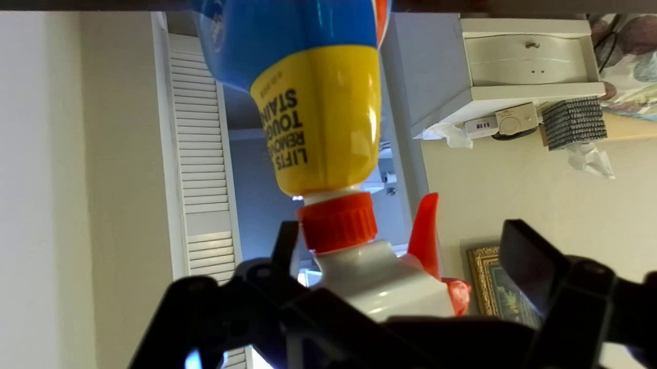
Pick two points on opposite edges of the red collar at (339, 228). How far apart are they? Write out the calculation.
Real span ≈ 2.4 cm
Edges: (332, 199), (345, 248)
Apparent span = √((345 − 332)² + (248 − 199)²) = 51 px
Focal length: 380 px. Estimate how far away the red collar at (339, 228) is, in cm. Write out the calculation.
Depth = focal length × real span ÷ apparent span = 380 × 2.4 ÷ 51 = 17.9 cm
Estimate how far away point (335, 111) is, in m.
0.170
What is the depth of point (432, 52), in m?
1.128
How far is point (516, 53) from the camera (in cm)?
102.9
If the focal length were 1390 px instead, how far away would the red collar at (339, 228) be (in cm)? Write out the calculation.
Depth = focal length × real span ÷ apparent span = 1390 × 2.4 ÷ 51 = 65.4 cm
